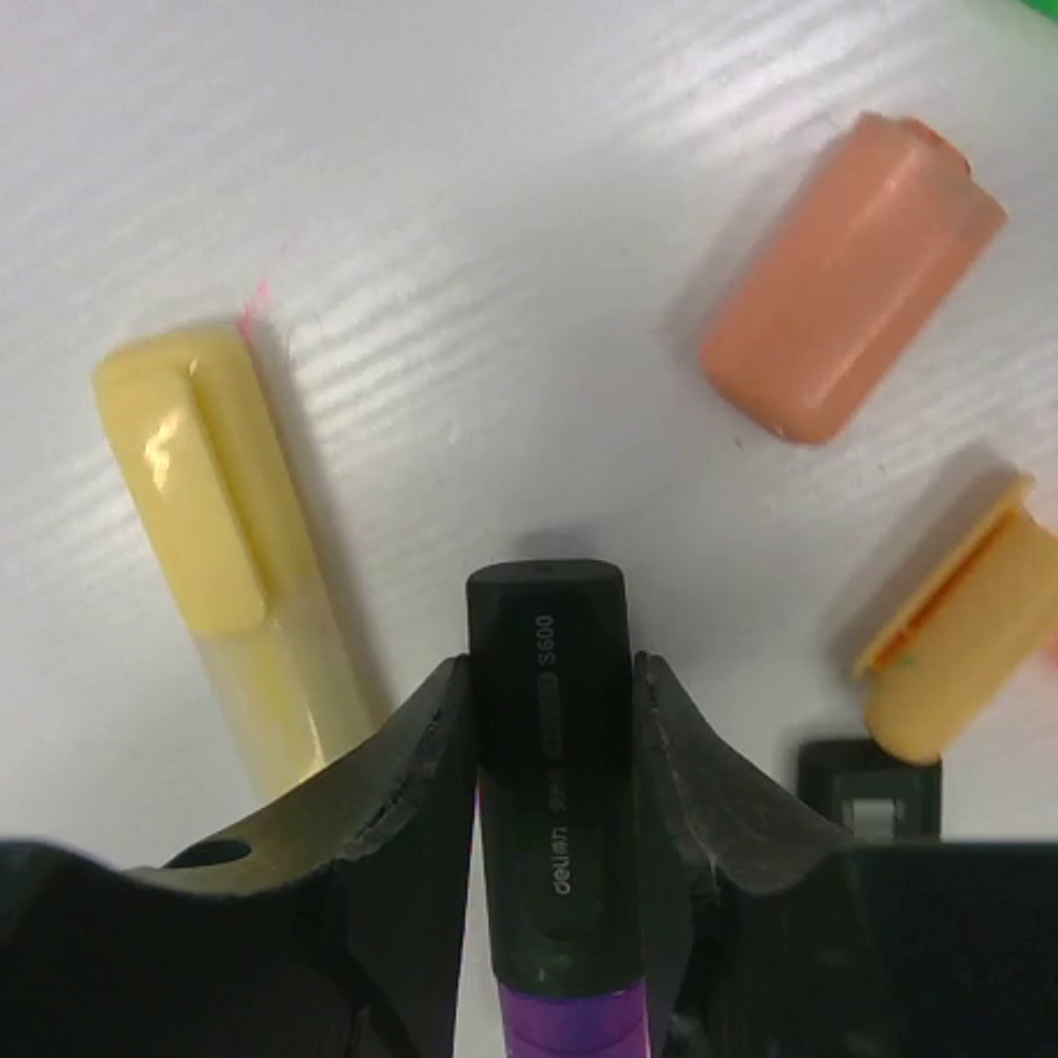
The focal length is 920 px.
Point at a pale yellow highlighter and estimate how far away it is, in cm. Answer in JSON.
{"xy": [181, 403], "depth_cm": 13.0}
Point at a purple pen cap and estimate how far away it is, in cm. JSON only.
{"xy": [577, 1052], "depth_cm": 15.8}
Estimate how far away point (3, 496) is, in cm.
15.2
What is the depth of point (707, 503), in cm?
14.7
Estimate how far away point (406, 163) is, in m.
0.132
